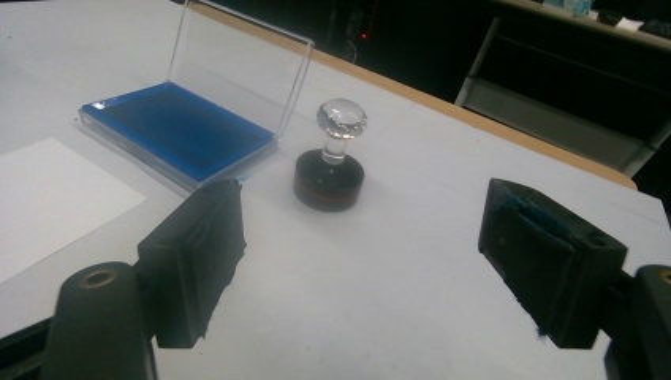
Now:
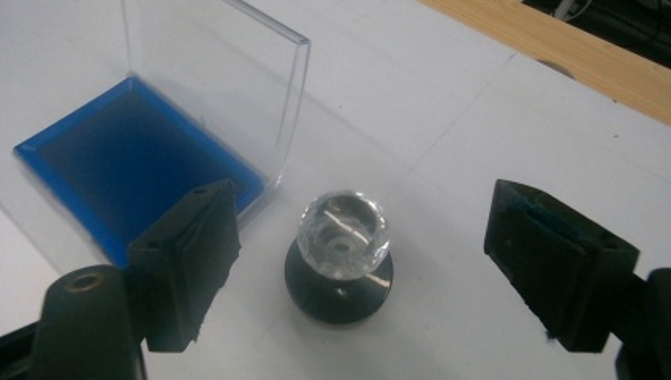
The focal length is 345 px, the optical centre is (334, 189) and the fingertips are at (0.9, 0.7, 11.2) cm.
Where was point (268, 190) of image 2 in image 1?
[274, 141]
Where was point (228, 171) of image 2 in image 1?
[245, 130]
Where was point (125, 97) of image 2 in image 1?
[164, 92]
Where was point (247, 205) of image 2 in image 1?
[259, 147]
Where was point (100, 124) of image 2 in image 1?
[147, 102]
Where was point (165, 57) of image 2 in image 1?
[197, 69]
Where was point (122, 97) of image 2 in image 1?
[162, 92]
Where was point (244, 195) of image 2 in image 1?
[257, 142]
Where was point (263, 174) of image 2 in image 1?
[271, 131]
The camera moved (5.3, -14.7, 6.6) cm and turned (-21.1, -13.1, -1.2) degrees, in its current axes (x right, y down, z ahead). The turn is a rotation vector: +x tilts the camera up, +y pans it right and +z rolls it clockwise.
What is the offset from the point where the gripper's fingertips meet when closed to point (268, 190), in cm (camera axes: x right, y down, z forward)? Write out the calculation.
In image 1: (274, 141)
Lens distortion: small
Corrected for the turn = (274, 141) rotated by (21.1, 13.1, 1.2) degrees = (354, -2)
Parallax in y = -2 - 190 = -192 px
Pixels from centre = -2 - 189 = -191 px
Depth = (focal length * move down - pixels from centre * move ahead) / parallax = (345 * (-14.7) - (-191) * 6.6) / (-192) = (-5071.5 - (-1260.6)) / (-192) = -3810.9 / (-192) = 19.8 cm
Right of the camera = (x - centre x) * depth / focal length = (268 - 334) * 19.8 / 345 = -3.8 cm
Down from the camera = (y - centre y) * depth / focal length = (190 - 189) * 19.8 / 345 = 0.1 cm
From the fingertips = (right, down, depth) - fingertips = (-3.8, 0.1, 19.8) - (0.9, 0.7, 11.2) = (-4.7, -0.6, 8.6) cm
If I closed now, would that point be between the fingertips? no
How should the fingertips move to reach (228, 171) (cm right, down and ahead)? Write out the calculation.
In image 1: (245, 130)
Lens distortion: small
Corrected for the turn = (245, 130) rotated by (21.1, 13.1, 1.2) degrees = (323, -14)
Parallax in y = -14 - 171 = -185 px
Pixels from centre = -14 - 189 = -203 px
Depth = (focal length * move down - pixels from centre * move ahead) / parallax = (345 * (-14.7) - (-203) * 6.6) / (-185) = (-5071.5 - (-1339.8)) / (-185) = -3731.7 / (-185) = 20.2 cm
Right of the camera = (x - centre x) * depth / focal length = (228 - 334) * 20.2 / 345 = -6.2 cm
Down from the camera = (y - centre y) * depth / focal length = (171 - 189) * 20.2 / 345 = -1.1 cm
From the fingertips = (right, down, depth) - fingertips = (-6.2, -1.1, 20.2) - (0.9, 0.7, 11.2) = (-7.1, -1.8, 9.0) cm
If I closed now, would that point be between the fingertips? no
